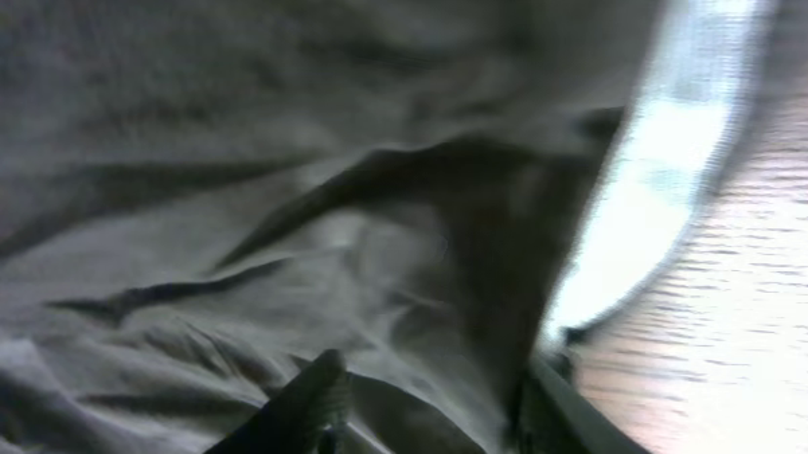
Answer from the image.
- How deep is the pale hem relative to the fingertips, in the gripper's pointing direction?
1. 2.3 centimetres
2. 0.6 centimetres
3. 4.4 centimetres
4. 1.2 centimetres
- 1. 2.3 centimetres
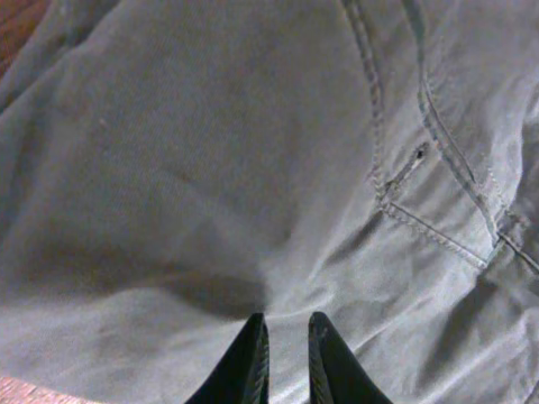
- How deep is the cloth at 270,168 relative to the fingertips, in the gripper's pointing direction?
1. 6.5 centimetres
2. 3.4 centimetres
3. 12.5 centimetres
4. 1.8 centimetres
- 2. 3.4 centimetres
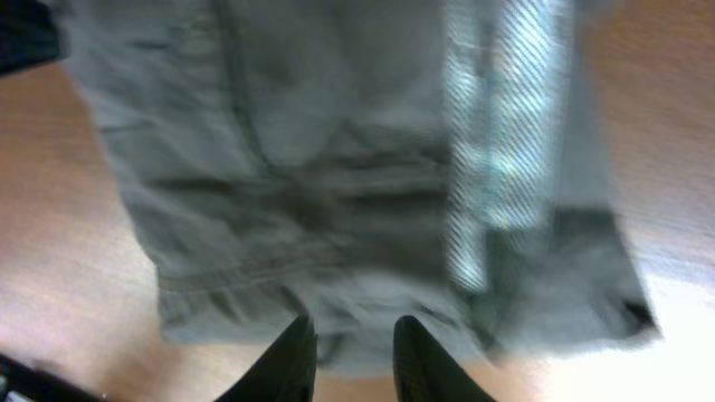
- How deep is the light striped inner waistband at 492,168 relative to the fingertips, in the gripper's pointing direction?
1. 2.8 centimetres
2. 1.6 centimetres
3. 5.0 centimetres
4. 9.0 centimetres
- 4. 9.0 centimetres
